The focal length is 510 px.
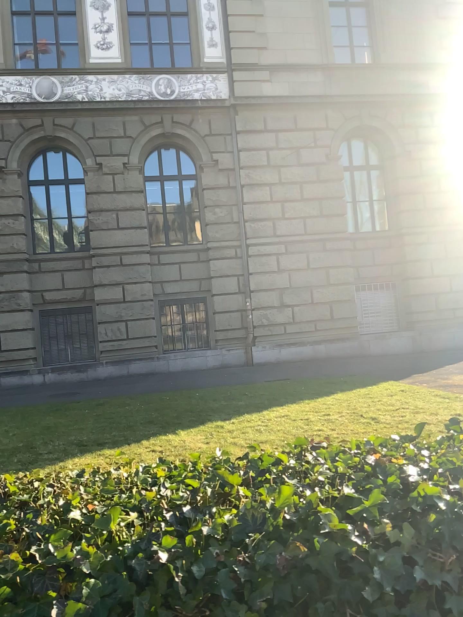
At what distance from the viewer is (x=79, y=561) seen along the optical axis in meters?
1.25

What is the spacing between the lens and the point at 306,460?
1.77 m

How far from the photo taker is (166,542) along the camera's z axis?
1264 millimetres

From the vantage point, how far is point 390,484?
154cm

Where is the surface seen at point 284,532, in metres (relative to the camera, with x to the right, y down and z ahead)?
(0.14, 0.59, 1.30)

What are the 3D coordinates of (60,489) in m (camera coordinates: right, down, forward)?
(-0.54, 0.60, 1.64)

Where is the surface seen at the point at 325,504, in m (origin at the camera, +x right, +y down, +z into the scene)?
(0.27, 0.57, 1.44)

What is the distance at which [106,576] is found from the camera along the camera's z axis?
1.17 metres

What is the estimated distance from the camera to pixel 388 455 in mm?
1654

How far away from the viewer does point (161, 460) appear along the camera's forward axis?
72.2 inches

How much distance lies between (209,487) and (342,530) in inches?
16.9

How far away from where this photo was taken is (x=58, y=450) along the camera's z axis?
475 cm

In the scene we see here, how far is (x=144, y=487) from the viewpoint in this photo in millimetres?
1583

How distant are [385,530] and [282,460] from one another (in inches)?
20.3
